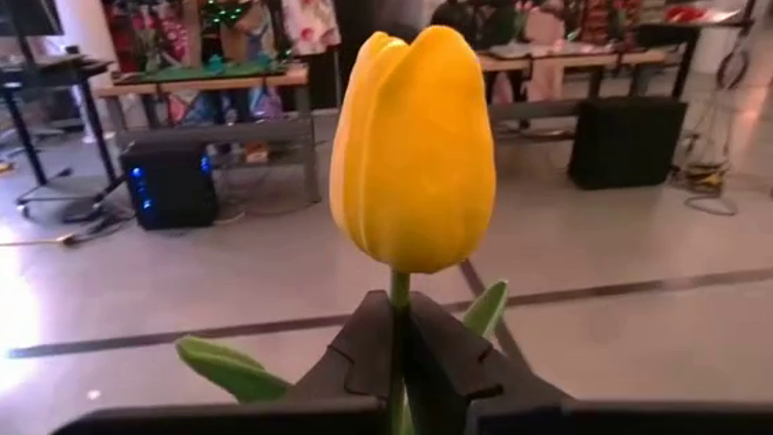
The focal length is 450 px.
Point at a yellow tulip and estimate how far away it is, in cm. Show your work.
Position in the image: (411, 163)
Opposite edges: (412, 43), (412, 271)
Size in the image = 271 - 43 = 228 px
Real size ≈ 4.2 cm
Depth = focal length · real size / size in the image = 450 · 4.2 / 228 = 8.3 cm
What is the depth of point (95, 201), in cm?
315.4
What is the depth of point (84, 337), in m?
2.003
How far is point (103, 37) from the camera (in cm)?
295.9
